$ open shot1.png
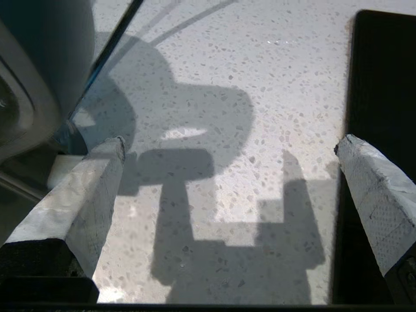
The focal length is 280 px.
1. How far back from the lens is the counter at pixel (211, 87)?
Around 0.214 m
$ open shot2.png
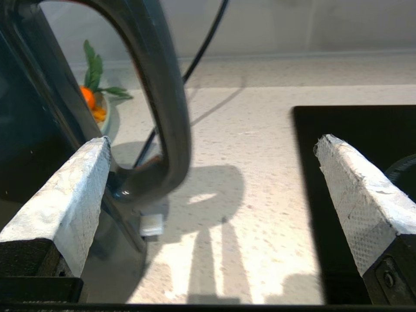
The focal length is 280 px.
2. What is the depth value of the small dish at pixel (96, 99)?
Around 0.388 m
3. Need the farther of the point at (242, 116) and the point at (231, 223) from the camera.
The point at (242, 116)
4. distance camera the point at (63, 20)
Around 0.391 m
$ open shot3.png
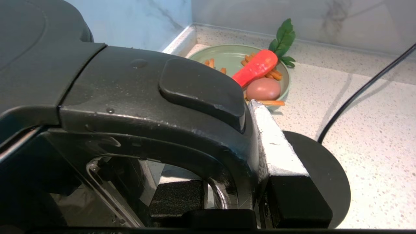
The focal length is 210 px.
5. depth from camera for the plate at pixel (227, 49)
Around 0.446 m
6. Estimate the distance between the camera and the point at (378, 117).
Around 0.336 m
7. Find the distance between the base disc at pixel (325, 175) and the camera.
Around 0.255 m
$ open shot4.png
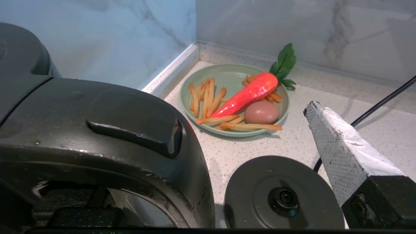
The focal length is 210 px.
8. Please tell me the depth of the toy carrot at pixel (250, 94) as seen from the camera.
Around 0.365 m
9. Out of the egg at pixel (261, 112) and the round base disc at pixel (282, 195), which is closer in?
The round base disc
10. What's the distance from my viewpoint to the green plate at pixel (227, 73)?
Around 0.450 m
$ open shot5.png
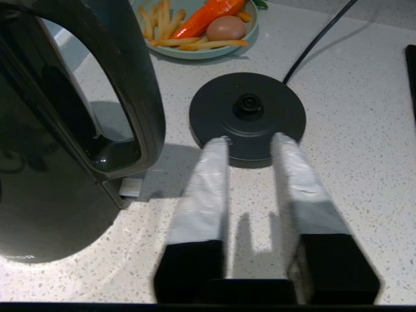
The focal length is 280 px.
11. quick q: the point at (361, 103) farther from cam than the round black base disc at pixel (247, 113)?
Yes
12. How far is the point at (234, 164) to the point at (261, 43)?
Around 0.227 m
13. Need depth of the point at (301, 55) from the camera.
Around 0.385 m
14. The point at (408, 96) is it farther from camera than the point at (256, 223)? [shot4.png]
Yes
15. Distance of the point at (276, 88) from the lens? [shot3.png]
Around 0.335 m
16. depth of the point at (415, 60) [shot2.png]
Around 0.404 m
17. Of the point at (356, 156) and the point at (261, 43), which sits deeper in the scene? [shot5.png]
The point at (261, 43)
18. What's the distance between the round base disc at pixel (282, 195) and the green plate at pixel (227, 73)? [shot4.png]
Around 0.282 m
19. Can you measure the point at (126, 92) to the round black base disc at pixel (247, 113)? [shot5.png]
Around 0.189 m
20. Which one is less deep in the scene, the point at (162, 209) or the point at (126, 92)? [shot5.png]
The point at (126, 92)
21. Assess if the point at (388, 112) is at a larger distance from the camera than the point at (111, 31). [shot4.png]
Yes
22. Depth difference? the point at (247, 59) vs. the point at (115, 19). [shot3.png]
Around 0.135 m
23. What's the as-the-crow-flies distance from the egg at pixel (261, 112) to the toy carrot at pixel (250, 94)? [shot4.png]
Around 0.045 m
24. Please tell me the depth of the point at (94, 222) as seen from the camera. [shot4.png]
Around 0.064 m
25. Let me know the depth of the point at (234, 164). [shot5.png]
Around 0.310 m
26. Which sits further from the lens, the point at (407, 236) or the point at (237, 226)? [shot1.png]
The point at (237, 226)
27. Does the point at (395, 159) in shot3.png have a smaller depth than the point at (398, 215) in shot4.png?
No
